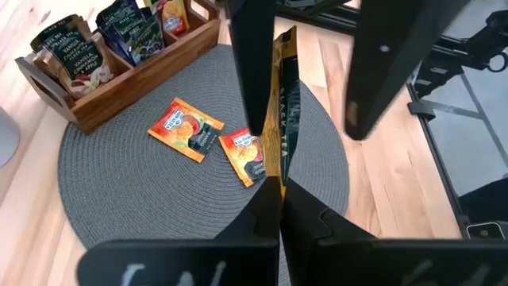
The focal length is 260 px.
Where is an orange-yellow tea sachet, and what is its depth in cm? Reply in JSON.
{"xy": [186, 129], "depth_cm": 33.3}
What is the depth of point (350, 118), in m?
0.096
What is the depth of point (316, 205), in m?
0.077
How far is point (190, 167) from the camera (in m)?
0.317
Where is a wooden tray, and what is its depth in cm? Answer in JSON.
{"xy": [87, 111], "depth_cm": 27.6}
